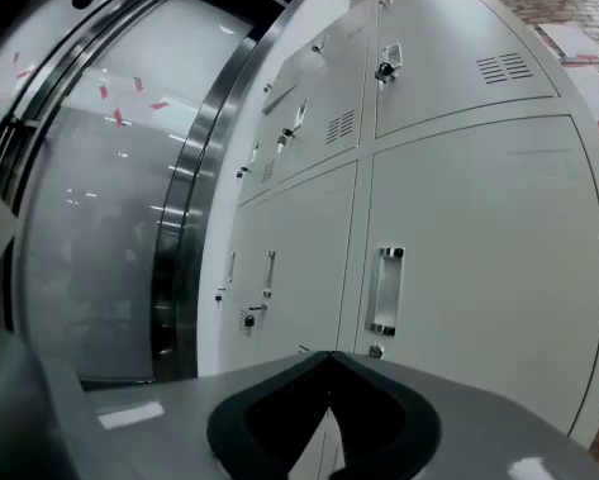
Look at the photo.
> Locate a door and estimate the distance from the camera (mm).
486,262, 122 mm
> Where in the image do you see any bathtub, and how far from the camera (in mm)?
I can't spot any bathtub.
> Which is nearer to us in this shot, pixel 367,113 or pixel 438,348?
Between pixel 367,113 and pixel 438,348, the one closer to the camera is pixel 438,348.
